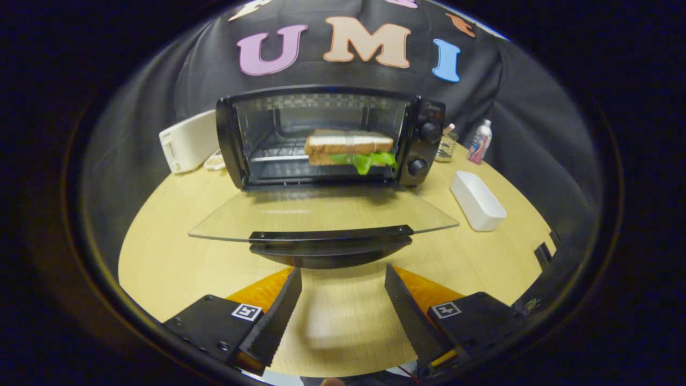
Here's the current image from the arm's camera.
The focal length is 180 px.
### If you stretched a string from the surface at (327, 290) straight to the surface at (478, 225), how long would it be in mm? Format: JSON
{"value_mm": 261}

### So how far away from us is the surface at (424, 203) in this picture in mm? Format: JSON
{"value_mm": 297}

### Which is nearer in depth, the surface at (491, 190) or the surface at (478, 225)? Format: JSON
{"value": "surface at (478, 225)"}

